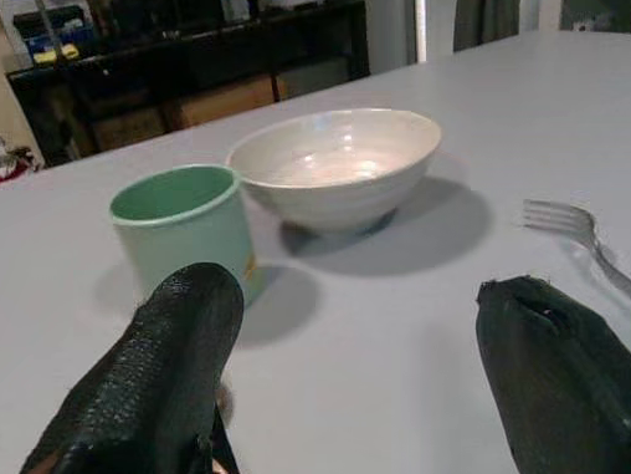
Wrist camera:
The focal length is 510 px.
As for the spot at pixel 57,439 and the cup seen at 186,229, the farther away is the cup seen at 186,229.
The cup seen at 186,229 and the spot at pixel 349,210 sit about 10.9 centimetres from each other.
The distance between the lens and the spot at pixel 540,36 is 89.2 centimetres.
